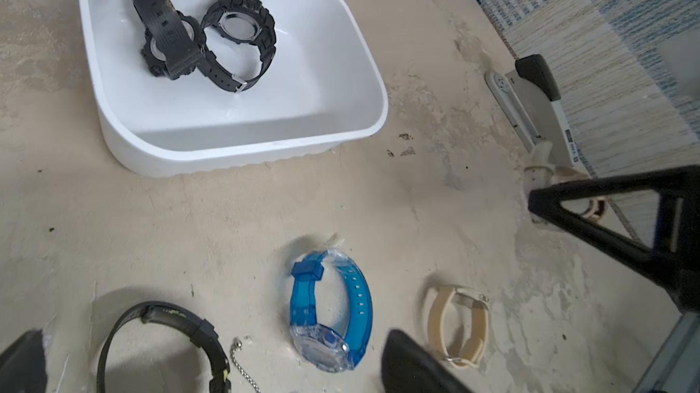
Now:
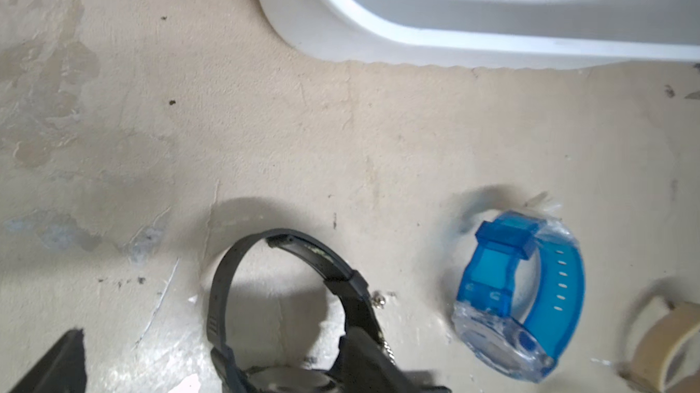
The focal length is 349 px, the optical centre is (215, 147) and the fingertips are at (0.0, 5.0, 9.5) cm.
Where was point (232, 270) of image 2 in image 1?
[111, 347]
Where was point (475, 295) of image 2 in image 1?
[298, 317]
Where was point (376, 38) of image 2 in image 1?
[166, 160]
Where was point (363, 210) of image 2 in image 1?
[212, 277]
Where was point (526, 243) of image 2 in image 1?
[316, 268]
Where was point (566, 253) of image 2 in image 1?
[353, 271]
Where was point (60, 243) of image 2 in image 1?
out of view
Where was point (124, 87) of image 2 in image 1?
[10, 226]
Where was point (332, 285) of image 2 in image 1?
[194, 339]
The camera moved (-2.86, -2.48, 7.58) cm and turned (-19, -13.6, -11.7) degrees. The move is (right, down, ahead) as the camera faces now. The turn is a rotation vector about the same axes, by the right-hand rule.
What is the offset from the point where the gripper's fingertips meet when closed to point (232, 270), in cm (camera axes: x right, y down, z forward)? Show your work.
Match in image 1: (111, 347)
Lens distortion: small, but non-square pixels can throw off triangulation
Depth by eye ≈ 15.4 cm
Right of the camera ≈ 0.7 cm
Down from the camera ≈ 5.1 cm
Offset = (right, down, depth) - fingertips = (0.7, 5.1, 15.4) - (0.0, 5.0, 9.5) = (0.7, 0.1, 5.9) cm
Between the fingers? no
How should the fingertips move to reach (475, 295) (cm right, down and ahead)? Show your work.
Match in image 1: (298, 317)
Lens distortion: small
Corrected for the turn = (298, 317) rotated by (19, 13.6, 11.7) degrees = (353, 218)
Shift in x = 353 - 475 = -122 px
Pixels from centre = 353 - 215 = 138 px
Depth = (focal length * move right - pixels from centre * move ahead) / shift = (349 * (-2.86) - 138 * 7.58) / (-122) = (-998.14 - 1046.04) / (-122) = -2044.18 / (-122) = 16.8 cm
Right of the camera ≈ 12.6 cm
Down from the camera ≈ 6.7 cm
Offset = (right, down, depth) - fingertips = (12.6, 6.7, 16.8) - (0.0, 5.0, 9.5) = (12.6, 1.7, 7.3) cm
Between the fingers? no
